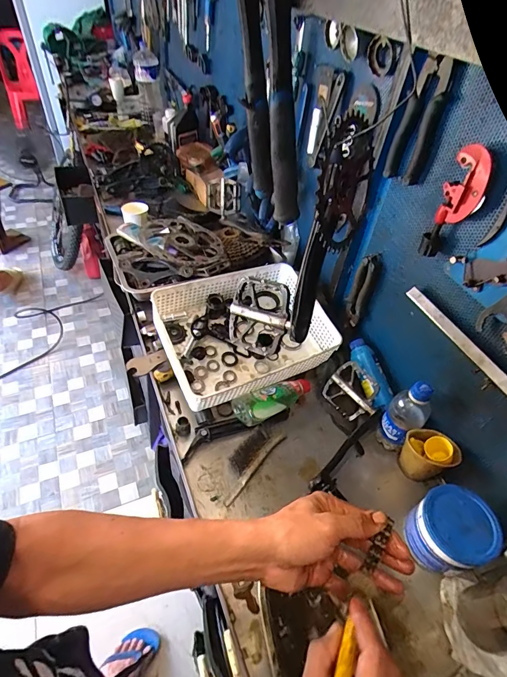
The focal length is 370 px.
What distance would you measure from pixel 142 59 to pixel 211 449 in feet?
4.872

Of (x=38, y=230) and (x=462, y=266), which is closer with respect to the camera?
(x=462, y=266)

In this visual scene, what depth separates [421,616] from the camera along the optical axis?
528mm

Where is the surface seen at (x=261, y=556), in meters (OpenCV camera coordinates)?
(0.007, 0.202, 0.349)

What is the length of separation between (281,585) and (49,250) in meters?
2.442

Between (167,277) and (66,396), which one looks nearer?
(167,277)

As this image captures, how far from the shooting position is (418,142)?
0.528m

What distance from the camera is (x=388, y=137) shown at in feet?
1.877

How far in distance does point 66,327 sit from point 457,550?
192.4 centimetres

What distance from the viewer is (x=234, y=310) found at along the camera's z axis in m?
0.527

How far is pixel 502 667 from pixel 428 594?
111 mm

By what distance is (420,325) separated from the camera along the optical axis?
0.630m

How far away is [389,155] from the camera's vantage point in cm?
58.5

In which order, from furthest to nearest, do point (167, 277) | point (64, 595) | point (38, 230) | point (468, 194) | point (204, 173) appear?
point (38, 230) → point (204, 173) → point (167, 277) → point (468, 194) → point (64, 595)

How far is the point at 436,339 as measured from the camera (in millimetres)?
605

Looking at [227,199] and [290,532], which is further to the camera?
[227,199]

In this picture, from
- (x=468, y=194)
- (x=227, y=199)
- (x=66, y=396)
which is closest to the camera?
(x=468, y=194)

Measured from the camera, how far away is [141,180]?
3.978 feet

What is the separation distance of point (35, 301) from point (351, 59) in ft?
6.364

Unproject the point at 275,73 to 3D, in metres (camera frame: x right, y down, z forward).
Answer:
(0.026, -0.314, 0.446)

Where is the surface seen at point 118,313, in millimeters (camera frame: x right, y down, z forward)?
(-723, -132, 2007)

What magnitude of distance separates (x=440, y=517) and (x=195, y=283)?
0.575 metres

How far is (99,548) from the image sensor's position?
0.343 metres
